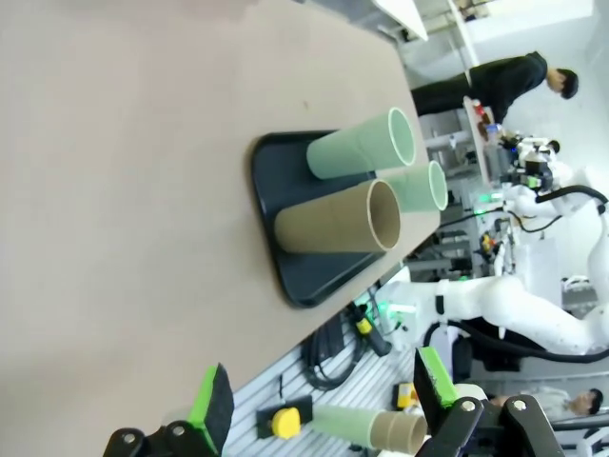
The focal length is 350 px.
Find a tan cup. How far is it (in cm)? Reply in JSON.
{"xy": [356, 219], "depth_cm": 38.3}
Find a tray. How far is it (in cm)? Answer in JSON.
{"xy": [284, 181], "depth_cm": 51.2}
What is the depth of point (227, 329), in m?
0.407
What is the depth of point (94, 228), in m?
0.297
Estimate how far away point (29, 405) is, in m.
0.215
